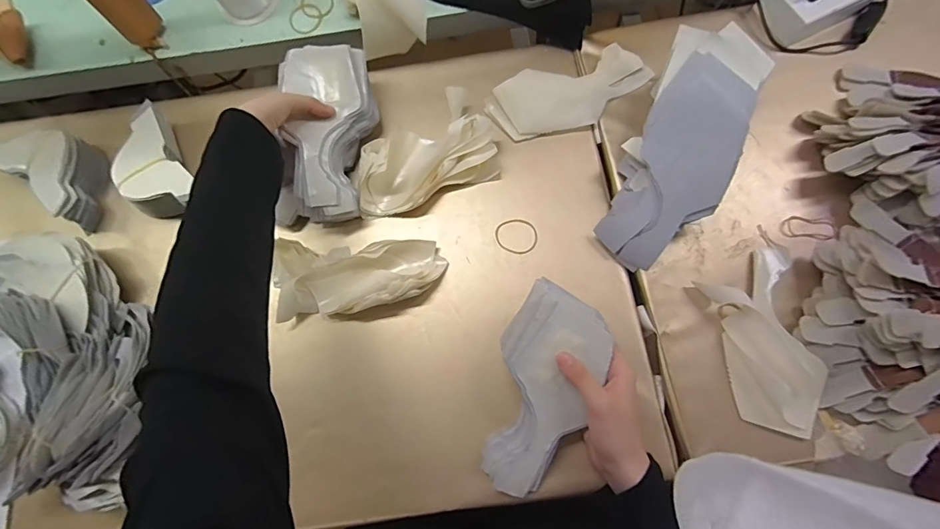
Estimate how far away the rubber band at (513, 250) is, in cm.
51.5
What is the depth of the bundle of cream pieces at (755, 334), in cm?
44.8
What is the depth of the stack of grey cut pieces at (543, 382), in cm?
42.6
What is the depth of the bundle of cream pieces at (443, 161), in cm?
52.1
